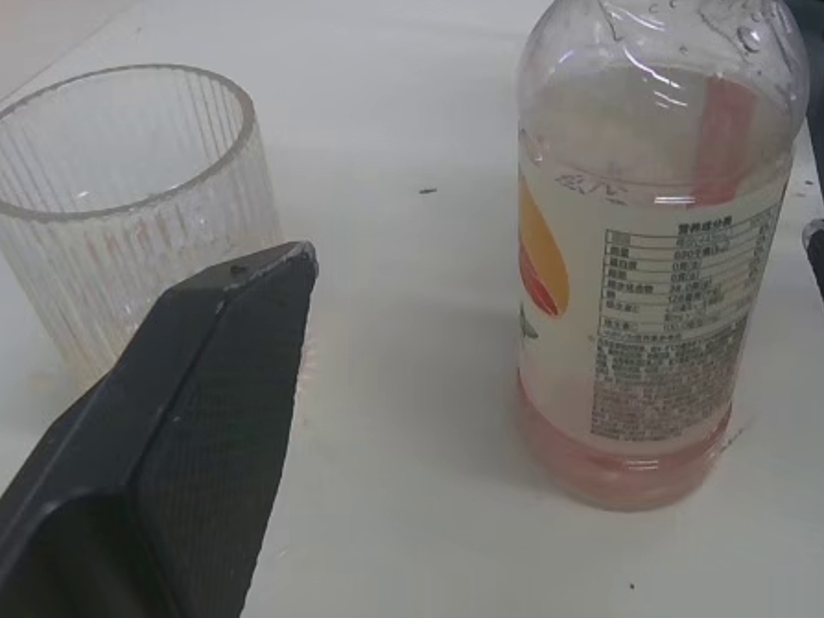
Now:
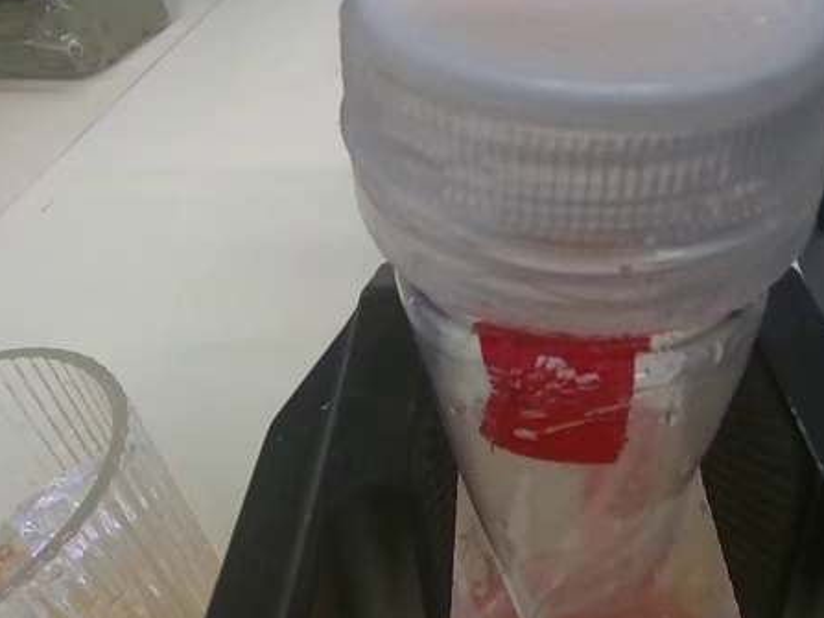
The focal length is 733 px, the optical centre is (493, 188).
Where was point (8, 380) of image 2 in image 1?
[161, 87]
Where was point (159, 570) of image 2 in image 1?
[271, 244]
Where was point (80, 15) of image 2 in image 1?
out of view
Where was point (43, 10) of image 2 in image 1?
out of view
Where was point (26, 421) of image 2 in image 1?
[171, 124]
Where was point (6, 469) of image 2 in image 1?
[149, 163]
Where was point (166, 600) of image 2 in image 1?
hidden
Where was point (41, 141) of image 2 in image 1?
out of view
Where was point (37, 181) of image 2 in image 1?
[133, 7]
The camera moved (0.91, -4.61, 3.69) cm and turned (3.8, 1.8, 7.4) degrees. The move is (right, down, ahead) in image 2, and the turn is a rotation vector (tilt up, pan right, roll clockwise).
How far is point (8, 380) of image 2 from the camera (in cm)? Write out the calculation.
In image 1: (161, 87)
Lens distortion: small
With the camera's turn undone = (161, 87) rotated by (-3.8, -1.8, -7.4) degrees = (127, 180)
Disparity in y = 180 − 380 = -200 px
Pixels from centre = 180 − 188 = -8 px
Depth = (focal length × move down − pixels from centre × move ahead) ÷ disparity = (733 × (-4.61) − (-8) × 3.69) ÷ (-200) = (-3379.13 − (-29.52)) ÷ (-200) = -3349.61 ÷ (-200) = 16.7 cm
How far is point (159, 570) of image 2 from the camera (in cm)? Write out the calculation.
In image 1: (271, 244)
Lens distortion: small
With the camera's turn undone = (271, 244) rotated by (-3.8, -1.8, -7.4) degrees = (256, 324)
Disparity in y = 324 − 570 = -246 px
Pixels from centre = 324 − 188 = 136 px
Depth = (focal length × move down − pixels from centre × move ahead) ÷ disparity = (733 × (-4.61) − 136 × 3.69) ÷ (-246) = (-3379.13 − 501.84) ÷ (-246) = -3880.97 ÷ (-246) = 15.8 cm
